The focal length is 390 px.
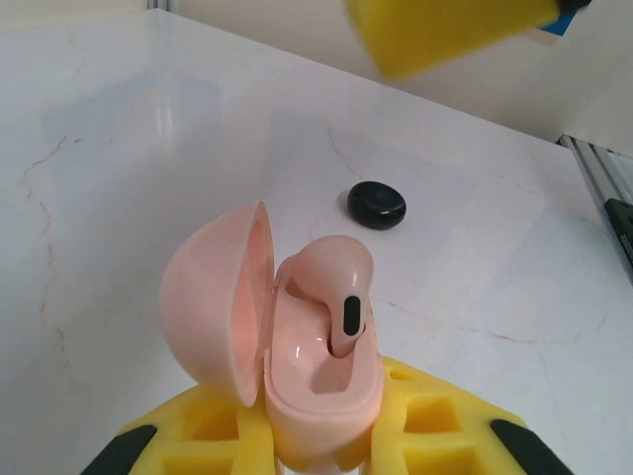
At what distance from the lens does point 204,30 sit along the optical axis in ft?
2.04

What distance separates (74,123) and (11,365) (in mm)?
239

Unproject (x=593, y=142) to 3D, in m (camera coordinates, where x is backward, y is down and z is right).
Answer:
(-0.610, -0.149, 0.439)

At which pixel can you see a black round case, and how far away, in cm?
(376, 205), 30.8 cm

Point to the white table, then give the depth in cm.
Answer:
[148,198], 28.4 cm

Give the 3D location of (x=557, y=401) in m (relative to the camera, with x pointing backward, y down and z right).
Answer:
(-0.226, 0.097, 0.141)

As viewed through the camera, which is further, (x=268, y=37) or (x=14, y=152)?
(x=268, y=37)

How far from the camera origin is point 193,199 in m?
0.29

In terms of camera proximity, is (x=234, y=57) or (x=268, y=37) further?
(x=268, y=37)

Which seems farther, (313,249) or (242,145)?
(242,145)

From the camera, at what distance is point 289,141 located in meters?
0.40

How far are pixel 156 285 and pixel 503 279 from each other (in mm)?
252

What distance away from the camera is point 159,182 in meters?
0.30

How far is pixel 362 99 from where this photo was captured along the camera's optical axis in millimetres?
537

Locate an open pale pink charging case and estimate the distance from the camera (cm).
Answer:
(297, 366), 6.8 cm

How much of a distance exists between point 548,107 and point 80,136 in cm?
63.7

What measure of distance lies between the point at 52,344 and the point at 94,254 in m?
0.06

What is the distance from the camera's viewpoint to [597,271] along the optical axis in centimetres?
34.1

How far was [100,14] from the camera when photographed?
58.7 centimetres

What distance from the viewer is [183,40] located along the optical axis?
0.57 m
